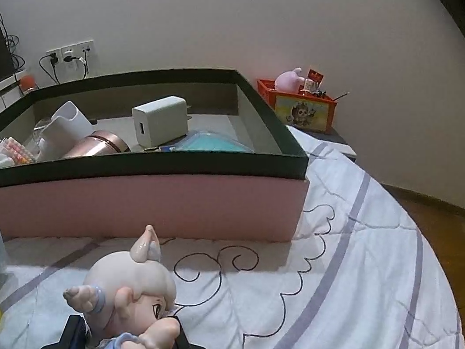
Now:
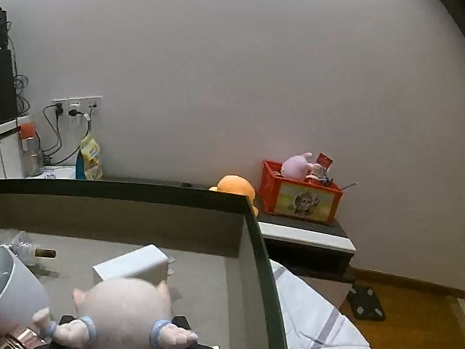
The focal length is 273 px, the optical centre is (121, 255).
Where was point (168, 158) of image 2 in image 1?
hidden
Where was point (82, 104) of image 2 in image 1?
[75, 50]
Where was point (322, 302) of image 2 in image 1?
[311, 138]
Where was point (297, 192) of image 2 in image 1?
[293, 104]
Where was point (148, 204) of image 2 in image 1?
[160, 84]
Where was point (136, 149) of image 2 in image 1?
hidden
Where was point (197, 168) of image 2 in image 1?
hidden
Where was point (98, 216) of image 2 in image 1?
[122, 100]
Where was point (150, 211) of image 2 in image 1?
[162, 89]
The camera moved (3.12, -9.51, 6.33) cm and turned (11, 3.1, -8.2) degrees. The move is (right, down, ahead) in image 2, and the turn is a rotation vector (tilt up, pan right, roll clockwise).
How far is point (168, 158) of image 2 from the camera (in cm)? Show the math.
Same point in image 1: hidden, so can't triangulate
Depth by eye ≈ 115.6 cm
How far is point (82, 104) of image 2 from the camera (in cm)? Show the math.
Same point in image 1: (75, 50)
Lens distortion: too large to triangulate
Depth by eye ≈ 109.6 cm
